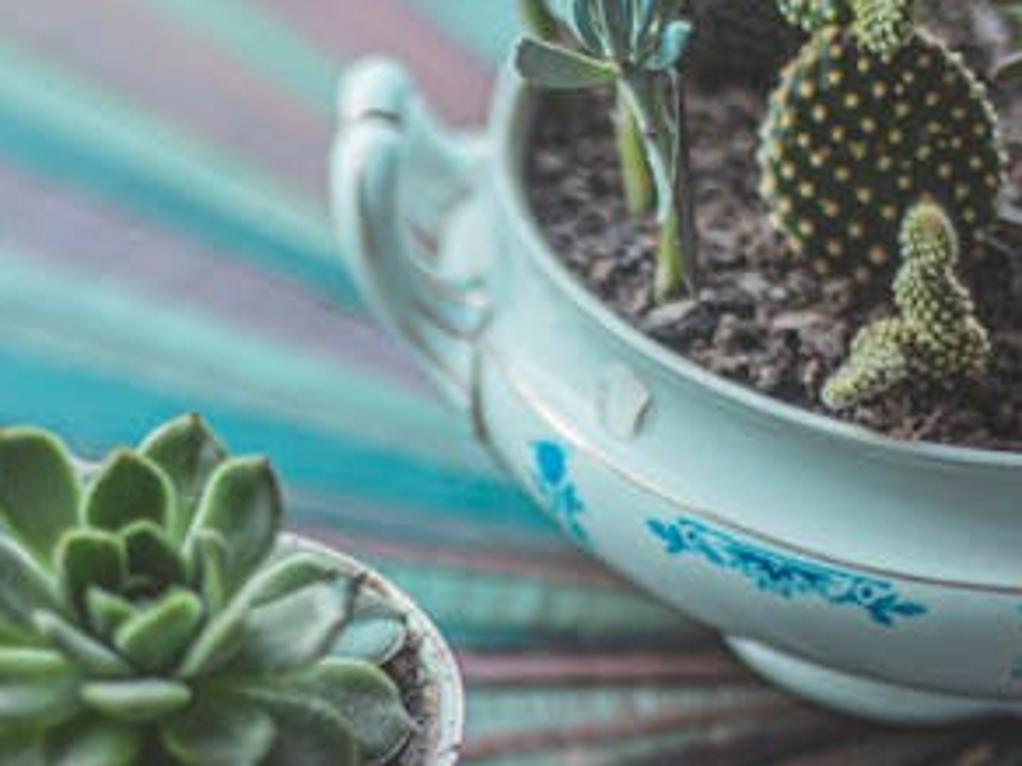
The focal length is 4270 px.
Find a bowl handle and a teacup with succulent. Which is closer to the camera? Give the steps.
Bowl handle: at (411, 218), depth ≈ 81.8 cm
Teacup with succulent: at (134, 757), depth ≈ 63.9 cm
Comparison: 63.9 < 81.8
Closer: teacup with succulent
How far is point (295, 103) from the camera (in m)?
0.91
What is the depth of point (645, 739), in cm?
76.4
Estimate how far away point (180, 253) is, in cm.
87.4
